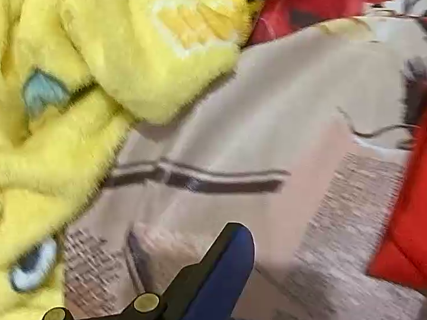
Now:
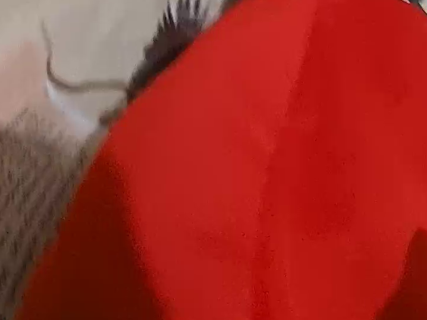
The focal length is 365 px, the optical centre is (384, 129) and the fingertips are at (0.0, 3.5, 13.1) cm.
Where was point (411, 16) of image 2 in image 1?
out of view
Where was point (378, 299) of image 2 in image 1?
out of view
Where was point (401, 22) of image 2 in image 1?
out of view
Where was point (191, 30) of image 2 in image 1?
[425, 81]
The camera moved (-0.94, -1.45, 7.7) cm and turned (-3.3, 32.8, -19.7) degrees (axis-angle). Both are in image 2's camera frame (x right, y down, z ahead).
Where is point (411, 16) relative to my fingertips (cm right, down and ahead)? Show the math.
In image 1: out of view, so can't triangulate
Depth ≈ 19.9 cm
Right of the camera ≈ 1.6 cm
Down from the camera ≈ -6.3 cm
From the fingertips = (right, down, depth) - fingertips = (1.6, -6.3, 19.9) - (0.0, 3.5, 13.1) = (1.6, -9.8, 6.8) cm
Between the fingers? no
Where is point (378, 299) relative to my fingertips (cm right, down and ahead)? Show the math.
In image 1: out of view, so can't triangulate
Depth ≈ 11.1 cm
Right of the camera ≈ -0.2 cm
Down from the camera ≈ 5.6 cm
From the fingertips = (right, down, depth) - fingertips = (-0.2, 5.6, 11.1) - (0.0, 3.5, 13.1) = (-0.2, 2.1, -2.0) cm
Between the fingers? maybe
